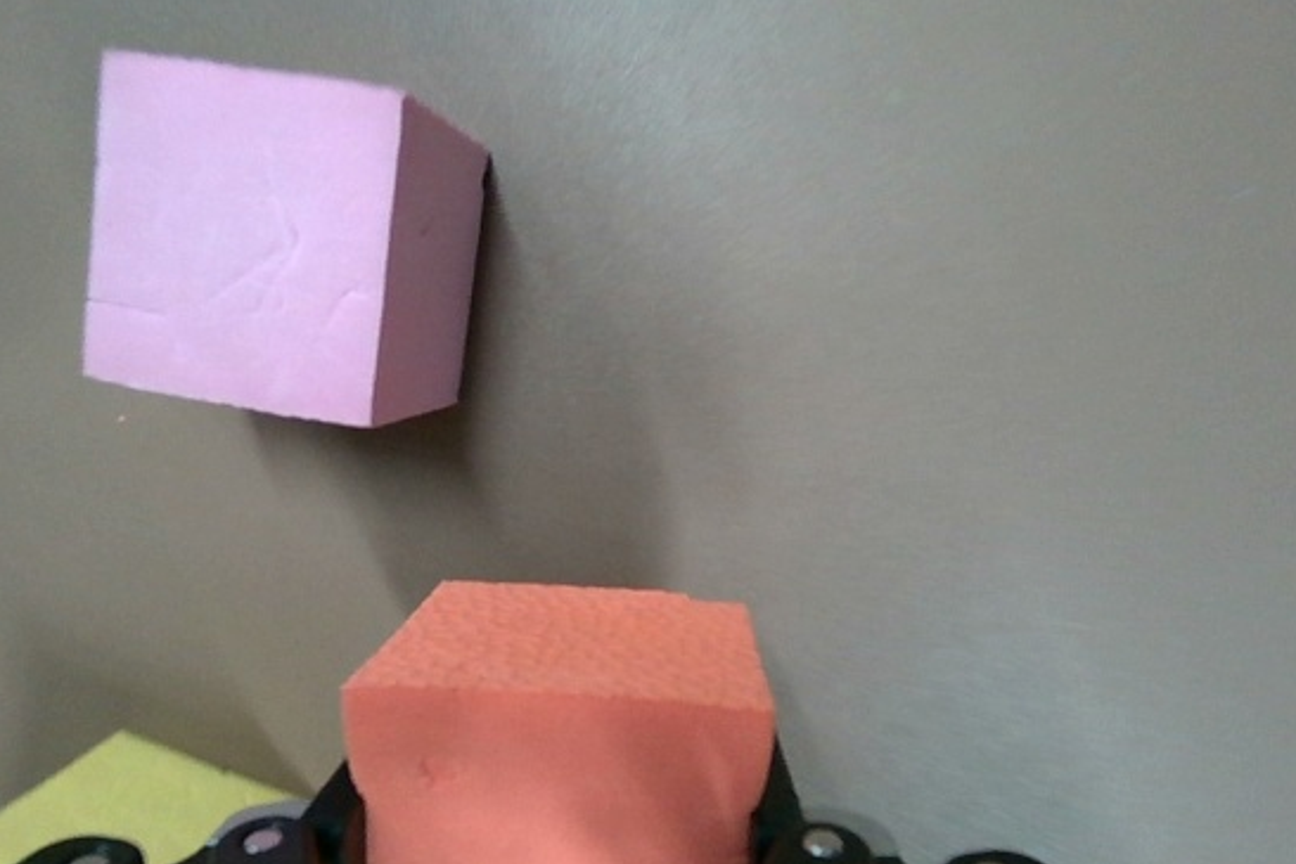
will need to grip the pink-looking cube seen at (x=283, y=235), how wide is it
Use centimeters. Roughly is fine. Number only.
8
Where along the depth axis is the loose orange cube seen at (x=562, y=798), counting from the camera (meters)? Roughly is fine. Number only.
0.13
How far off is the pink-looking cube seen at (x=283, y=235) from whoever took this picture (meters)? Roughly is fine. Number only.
0.17
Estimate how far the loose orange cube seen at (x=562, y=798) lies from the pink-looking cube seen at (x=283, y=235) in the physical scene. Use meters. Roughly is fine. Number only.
0.11
